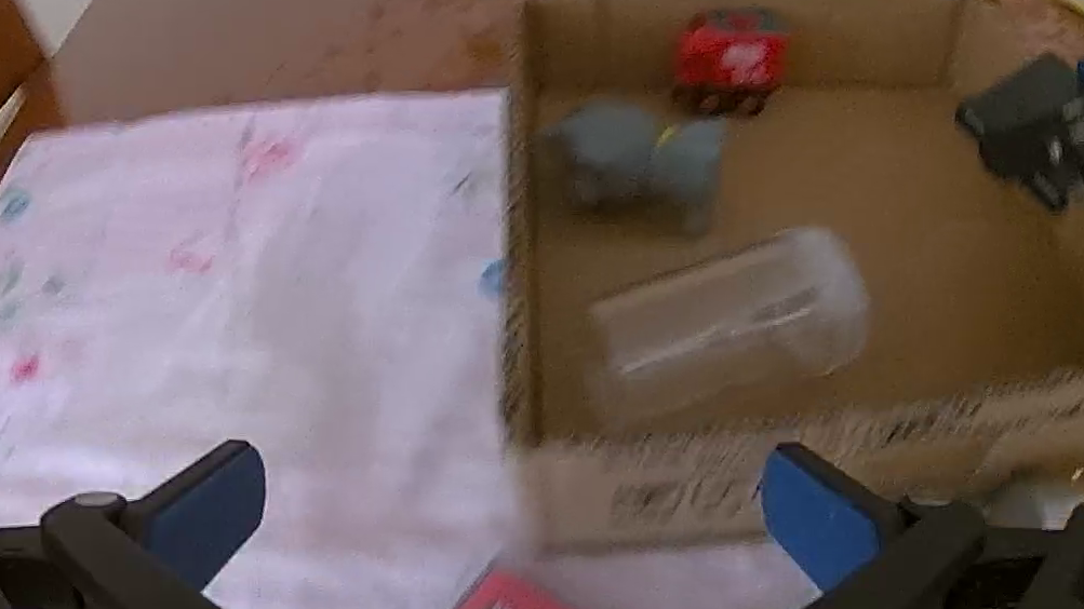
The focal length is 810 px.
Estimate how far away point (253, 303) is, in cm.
33.4
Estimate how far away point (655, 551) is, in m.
0.256
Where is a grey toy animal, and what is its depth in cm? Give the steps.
Pixel: (621, 156)
Edges: (558, 152), (718, 180)
Size in the image = sqrt((718 - 558)**2 + (180 - 152)**2) = 162 px
Physical size ~ 6.5 cm
Depth = focal length * physical size / size in the image = 810 * 6.5 / 162 = 32.5 cm
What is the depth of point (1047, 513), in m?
0.209
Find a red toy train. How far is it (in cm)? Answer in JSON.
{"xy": [730, 63], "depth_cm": 36.4}
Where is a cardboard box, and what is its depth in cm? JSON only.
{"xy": [1030, 336], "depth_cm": 28.5}
